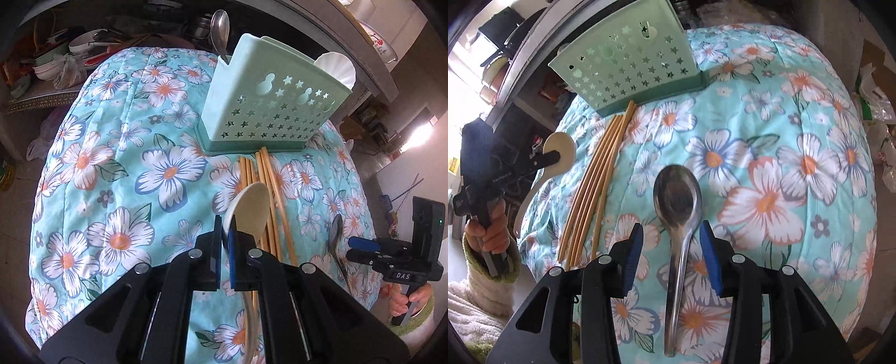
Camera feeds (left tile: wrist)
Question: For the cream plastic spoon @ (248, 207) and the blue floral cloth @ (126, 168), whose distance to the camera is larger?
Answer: the blue floral cloth

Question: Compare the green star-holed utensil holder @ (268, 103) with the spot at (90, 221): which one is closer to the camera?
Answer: the spot at (90, 221)

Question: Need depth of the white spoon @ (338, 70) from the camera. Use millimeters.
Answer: approximately 172 mm

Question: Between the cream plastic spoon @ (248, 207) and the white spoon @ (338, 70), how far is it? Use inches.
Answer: approximately 9.3 in

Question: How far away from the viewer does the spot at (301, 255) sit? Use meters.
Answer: approximately 0.184 m

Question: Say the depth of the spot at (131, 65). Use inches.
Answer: approximately 9.0 in

